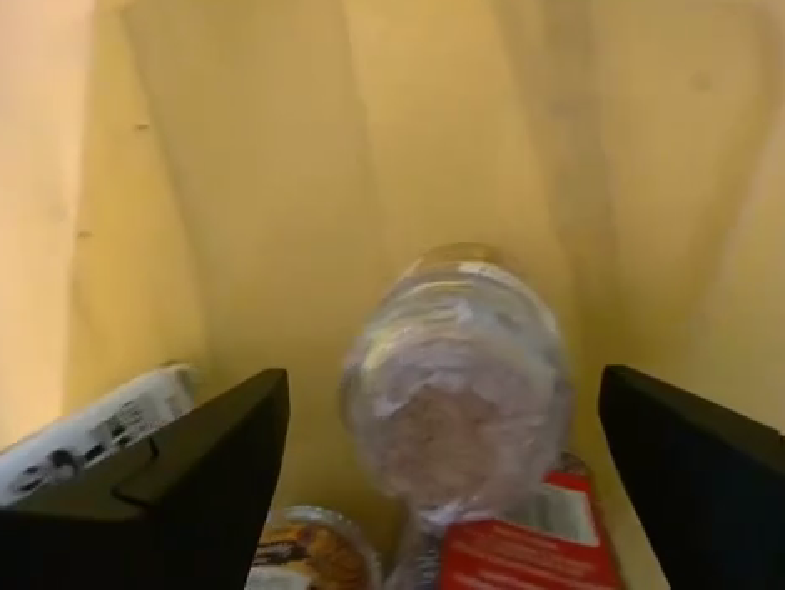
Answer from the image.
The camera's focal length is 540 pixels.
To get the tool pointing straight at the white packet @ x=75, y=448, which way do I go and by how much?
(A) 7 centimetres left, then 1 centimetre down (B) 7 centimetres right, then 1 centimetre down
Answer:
A
